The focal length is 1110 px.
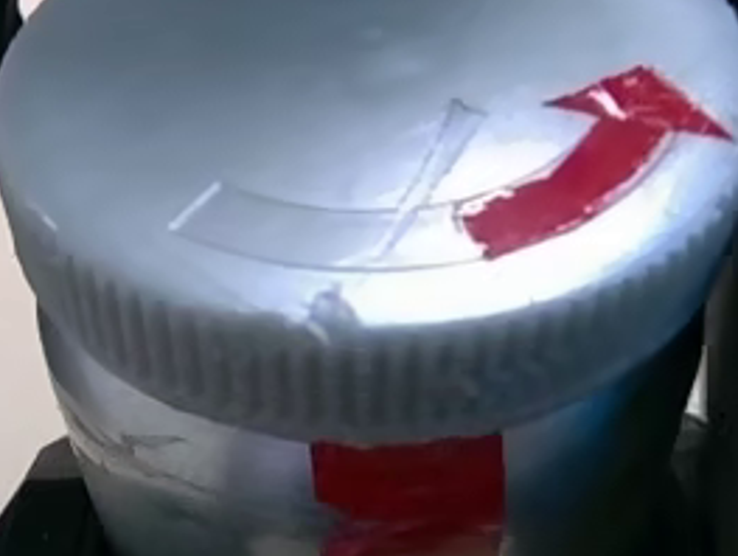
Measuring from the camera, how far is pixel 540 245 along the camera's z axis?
6.5 cm

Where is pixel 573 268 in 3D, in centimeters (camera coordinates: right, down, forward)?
(1.2, 0.0, 6.4)

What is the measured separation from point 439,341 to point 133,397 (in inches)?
0.88

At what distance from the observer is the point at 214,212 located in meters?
0.066

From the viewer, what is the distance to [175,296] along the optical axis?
0.063 m

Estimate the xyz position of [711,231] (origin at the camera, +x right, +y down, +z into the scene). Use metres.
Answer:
(0.021, -0.003, 0.069)

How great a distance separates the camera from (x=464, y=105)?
0.238 ft

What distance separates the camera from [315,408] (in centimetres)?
6.5

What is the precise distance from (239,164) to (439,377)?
1.8 centimetres

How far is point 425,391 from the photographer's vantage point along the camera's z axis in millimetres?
64

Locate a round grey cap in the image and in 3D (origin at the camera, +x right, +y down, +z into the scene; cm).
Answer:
(340,195), at (-0.2, -0.5, 6.7)

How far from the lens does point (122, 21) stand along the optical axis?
0.259 ft

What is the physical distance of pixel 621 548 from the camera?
9.3 centimetres
